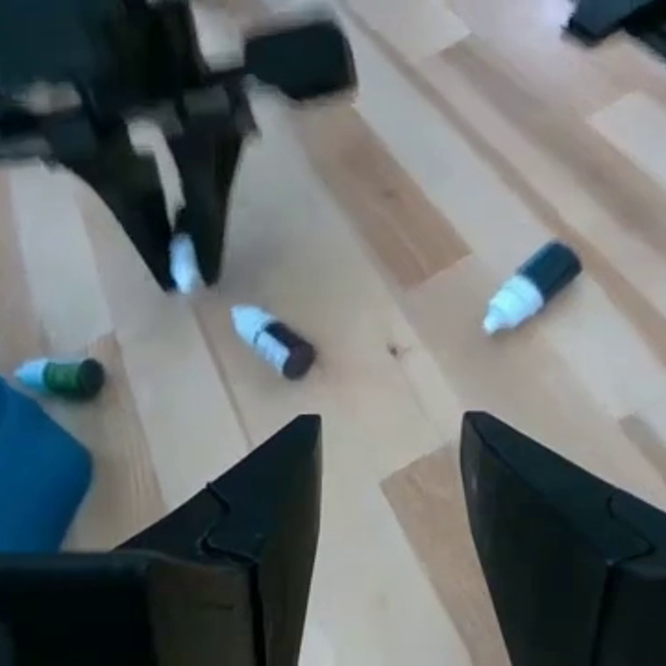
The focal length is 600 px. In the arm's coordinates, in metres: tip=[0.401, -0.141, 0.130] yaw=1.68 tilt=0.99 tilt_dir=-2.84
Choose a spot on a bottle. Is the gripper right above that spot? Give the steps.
Bottle: at (548, 271)
Going straight down, the gripper lands at: (471, 593)
Gap right in the image ≈ 0.048 m
Gap up in the image ≈ 0.117 m
Image right, in the arm's axes = (cos(yaw), sin(yaw)) = (cos(1.68), sin(1.68)) = (-0.109, 0.994)
Image up, in the arm's axes = (-sin(yaw), cos(yaw)) = (-0.994, -0.109)
Move = gap right × image right + gap up × image up = 0.048 × (-0.109, 0.994) + 0.117 × (-0.994, -0.109) = (-0.122, 0.035) m
Target = tip + move = (0.401, -0.141) + (-0.122, 0.035) = (0.279, -0.106) m
Distance to move = √((-0.122)² + 0.035²) = 0.127 m
Lined up (within 0.02 m)? 0.127 ≥ 0.02, so no
